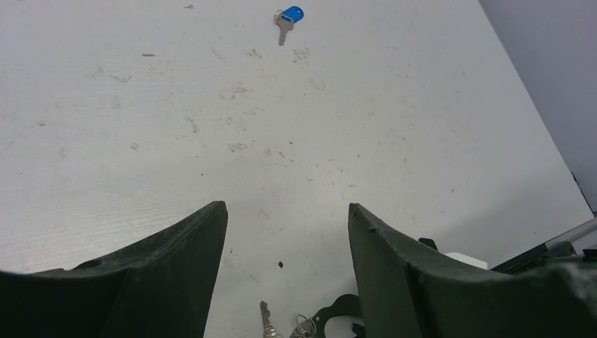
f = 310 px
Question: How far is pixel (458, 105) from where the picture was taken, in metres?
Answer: Close to 0.520 metres.

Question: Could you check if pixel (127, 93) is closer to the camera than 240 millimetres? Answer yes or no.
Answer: no

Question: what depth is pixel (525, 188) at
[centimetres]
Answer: I'd estimate 51.4 centimetres.

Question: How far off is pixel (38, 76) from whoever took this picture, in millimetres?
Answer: Around 282 millimetres.

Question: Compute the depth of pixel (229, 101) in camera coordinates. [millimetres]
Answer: Roughly 351 millimetres from the viewpoint.

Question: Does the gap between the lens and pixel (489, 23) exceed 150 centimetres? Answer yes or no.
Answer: no

